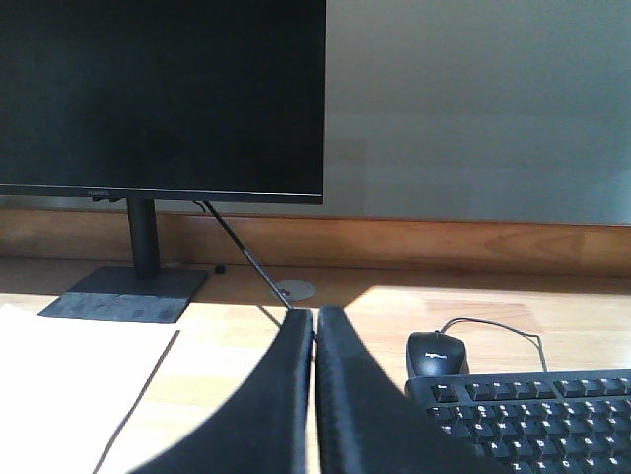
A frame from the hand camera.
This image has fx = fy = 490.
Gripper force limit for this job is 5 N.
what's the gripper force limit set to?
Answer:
The gripper force limit is 5 N.
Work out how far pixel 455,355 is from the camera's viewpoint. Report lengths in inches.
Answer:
19.0 in.
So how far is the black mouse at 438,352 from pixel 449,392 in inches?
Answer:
2.5 in.
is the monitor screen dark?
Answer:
Yes, the screen is dark.
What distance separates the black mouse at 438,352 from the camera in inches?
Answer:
19.3 in.
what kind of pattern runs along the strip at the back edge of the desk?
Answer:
It has a brown wood-grain pattern.
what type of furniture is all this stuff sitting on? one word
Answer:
Desk
